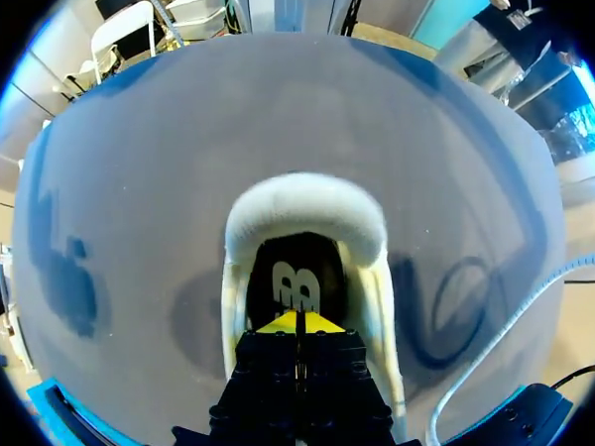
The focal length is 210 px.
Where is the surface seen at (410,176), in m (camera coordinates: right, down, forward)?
(0.106, -0.045, 0.176)

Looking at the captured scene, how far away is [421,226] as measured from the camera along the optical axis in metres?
0.17

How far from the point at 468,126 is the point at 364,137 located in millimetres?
181

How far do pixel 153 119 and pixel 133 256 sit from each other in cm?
15.0

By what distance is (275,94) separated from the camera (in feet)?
0.60

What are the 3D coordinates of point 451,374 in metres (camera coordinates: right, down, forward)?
(0.183, 0.179, 0.147)

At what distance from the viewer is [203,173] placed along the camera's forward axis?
6.60 inches

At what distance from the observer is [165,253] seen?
0.16m

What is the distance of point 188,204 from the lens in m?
0.16

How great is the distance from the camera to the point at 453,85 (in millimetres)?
206

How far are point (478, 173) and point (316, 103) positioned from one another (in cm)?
21.3

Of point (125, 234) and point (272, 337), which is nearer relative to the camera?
point (272, 337)

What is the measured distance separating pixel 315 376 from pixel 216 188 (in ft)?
0.51

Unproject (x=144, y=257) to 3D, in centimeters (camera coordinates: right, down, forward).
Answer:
(-14.3, 3.0, 15.5)

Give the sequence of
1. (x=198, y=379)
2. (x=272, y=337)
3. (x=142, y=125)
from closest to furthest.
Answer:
(x=272, y=337), (x=198, y=379), (x=142, y=125)

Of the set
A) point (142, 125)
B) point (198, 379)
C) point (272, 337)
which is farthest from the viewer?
point (142, 125)

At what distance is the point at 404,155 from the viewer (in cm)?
17.9

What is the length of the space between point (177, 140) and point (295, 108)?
0.12 meters

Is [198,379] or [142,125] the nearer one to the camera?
[198,379]

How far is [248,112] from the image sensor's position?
178 mm

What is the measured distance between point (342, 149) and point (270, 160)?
6.4 centimetres

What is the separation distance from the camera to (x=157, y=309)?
14.9cm
